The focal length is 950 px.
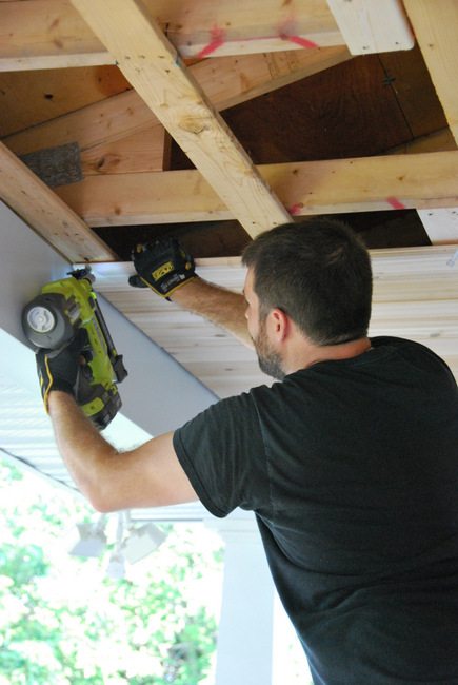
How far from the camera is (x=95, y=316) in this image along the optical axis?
2.83 metres

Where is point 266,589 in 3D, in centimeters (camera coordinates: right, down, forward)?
(21, 139, 537)

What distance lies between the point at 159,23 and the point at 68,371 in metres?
0.94

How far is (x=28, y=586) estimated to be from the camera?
44.6ft

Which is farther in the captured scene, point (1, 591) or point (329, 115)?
point (1, 591)

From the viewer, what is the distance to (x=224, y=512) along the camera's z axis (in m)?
1.89

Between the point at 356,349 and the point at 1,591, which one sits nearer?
the point at 356,349

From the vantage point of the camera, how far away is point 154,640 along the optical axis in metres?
13.9

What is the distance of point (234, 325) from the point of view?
9.41 ft

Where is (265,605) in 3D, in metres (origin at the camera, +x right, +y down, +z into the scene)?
(0.21, 1.47, 5.32)

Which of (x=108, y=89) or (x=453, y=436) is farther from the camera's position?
(x=108, y=89)

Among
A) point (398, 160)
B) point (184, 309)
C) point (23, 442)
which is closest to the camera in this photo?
point (398, 160)

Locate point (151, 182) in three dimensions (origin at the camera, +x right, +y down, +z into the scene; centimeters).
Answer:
(-23, -48, 284)

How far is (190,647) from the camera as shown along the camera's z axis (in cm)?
1395

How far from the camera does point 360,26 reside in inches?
75.4

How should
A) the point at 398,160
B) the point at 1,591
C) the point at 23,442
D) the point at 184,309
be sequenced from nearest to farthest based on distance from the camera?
1. the point at 398,160
2. the point at 184,309
3. the point at 23,442
4. the point at 1,591

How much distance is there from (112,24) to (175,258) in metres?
0.95

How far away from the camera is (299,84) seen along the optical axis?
10.1ft

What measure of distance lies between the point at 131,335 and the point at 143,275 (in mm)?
859

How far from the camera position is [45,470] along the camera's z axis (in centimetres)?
568

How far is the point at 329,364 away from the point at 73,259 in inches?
56.0

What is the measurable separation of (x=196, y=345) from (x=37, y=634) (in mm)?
10483

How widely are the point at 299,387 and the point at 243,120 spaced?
1.52 meters
